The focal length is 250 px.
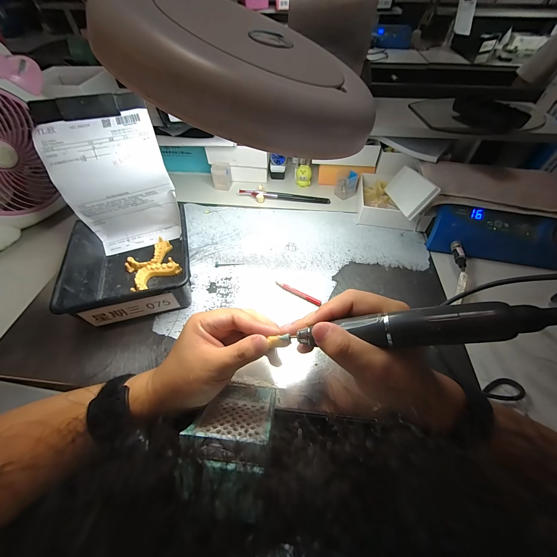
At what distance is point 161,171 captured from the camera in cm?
37.0

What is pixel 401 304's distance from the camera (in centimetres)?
20.6

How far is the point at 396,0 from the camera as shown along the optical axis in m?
1.418

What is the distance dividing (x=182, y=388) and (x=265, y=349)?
0.263ft

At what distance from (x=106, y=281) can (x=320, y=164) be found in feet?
1.522

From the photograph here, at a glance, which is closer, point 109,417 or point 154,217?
point 109,417

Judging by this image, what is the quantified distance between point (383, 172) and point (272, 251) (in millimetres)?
297

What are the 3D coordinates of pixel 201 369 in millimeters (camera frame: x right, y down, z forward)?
(-68, 80, 225)

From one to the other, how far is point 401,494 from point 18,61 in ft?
2.683

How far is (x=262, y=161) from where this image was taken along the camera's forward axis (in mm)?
543

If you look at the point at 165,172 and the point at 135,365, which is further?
the point at 165,172

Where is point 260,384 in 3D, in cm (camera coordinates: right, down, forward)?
(-2.1, 12.7, 30.5)

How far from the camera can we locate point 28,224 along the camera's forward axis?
0.466m

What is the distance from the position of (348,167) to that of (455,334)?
1.479 ft

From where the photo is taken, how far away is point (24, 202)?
0.459 metres

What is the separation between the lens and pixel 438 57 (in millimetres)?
1531

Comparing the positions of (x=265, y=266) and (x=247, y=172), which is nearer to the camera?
(x=265, y=266)

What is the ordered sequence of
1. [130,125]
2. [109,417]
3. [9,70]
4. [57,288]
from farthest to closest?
[9,70] > [130,125] > [57,288] > [109,417]

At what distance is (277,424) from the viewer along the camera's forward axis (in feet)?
1.048

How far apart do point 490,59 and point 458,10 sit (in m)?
0.318

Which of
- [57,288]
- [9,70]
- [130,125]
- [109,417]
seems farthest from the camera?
[9,70]

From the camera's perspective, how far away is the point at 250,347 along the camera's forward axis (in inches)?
8.88

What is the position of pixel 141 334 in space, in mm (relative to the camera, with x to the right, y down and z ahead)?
(-188, 76, 347)
